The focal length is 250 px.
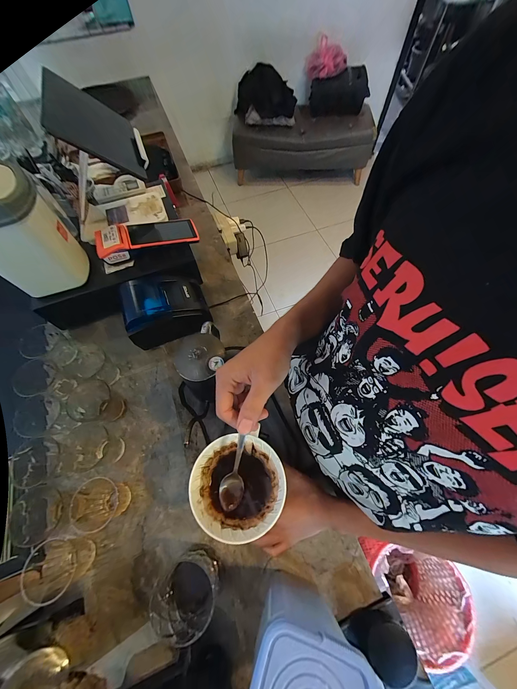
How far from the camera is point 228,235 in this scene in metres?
0.780

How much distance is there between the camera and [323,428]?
320 mm

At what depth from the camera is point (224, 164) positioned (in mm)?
2396

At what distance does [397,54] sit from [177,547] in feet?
10.013

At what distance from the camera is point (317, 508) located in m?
0.397

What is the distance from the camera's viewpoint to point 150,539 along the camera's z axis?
16.87 inches

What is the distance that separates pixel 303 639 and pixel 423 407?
252 mm

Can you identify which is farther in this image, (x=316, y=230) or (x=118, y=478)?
(x=316, y=230)

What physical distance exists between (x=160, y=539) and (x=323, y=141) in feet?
8.877

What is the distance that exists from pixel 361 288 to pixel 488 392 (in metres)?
0.123

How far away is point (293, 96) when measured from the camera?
1918 millimetres

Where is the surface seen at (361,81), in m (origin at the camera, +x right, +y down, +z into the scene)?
(0.769, -1.971, 1.888)

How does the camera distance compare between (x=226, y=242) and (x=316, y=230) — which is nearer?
(x=226, y=242)

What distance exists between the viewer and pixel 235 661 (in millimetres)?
362

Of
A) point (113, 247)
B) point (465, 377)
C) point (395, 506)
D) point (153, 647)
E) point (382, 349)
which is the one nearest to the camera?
point (465, 377)

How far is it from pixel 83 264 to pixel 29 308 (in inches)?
5.41

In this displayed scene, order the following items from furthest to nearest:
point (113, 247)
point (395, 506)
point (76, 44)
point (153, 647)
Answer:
point (76, 44) > point (113, 247) > point (153, 647) > point (395, 506)

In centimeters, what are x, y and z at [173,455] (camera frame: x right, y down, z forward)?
(-16.4, 21.5, 48.8)

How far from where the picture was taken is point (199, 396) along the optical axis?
51.6 centimetres

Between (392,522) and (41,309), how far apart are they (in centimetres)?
71.4

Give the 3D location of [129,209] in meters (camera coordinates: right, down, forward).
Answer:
(-0.316, -0.332, 0.617)

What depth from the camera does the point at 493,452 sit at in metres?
0.159

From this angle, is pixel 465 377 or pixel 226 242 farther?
pixel 226 242
